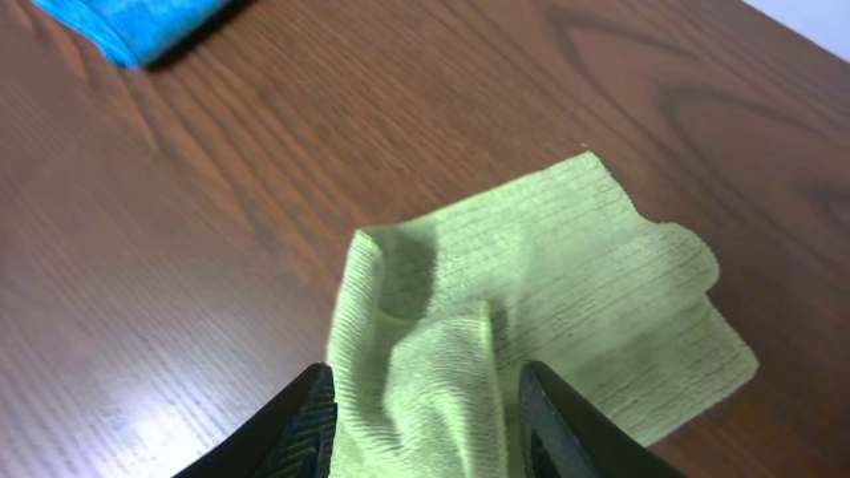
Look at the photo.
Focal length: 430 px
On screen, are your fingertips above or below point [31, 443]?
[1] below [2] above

[2] above

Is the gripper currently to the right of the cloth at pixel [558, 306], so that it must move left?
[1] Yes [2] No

[2] No

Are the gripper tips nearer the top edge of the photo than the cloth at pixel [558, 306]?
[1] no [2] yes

[1] no

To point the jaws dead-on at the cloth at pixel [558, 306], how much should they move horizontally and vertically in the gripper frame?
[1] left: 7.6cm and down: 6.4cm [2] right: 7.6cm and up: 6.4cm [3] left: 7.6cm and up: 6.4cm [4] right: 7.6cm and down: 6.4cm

[4] right: 7.6cm and down: 6.4cm

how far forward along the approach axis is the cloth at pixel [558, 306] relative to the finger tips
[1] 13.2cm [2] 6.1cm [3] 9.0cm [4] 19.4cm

[1] 13.2cm

